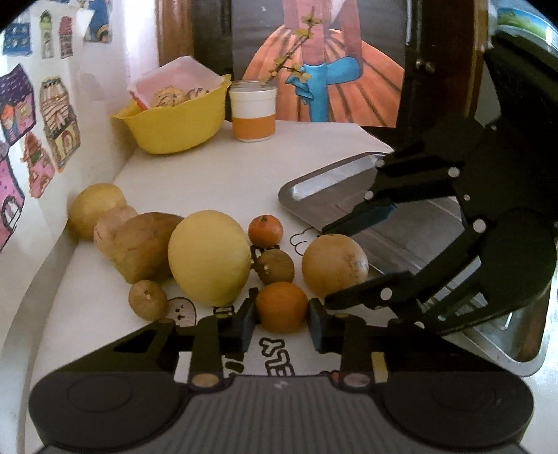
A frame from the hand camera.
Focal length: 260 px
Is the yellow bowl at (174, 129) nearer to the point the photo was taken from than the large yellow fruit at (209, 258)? no
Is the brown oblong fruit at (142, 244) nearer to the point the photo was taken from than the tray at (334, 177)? yes
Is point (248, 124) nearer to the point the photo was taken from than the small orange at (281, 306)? no
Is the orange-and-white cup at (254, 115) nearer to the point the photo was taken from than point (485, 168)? no
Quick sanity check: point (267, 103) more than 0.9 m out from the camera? no
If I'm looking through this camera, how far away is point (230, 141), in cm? 43.1 cm
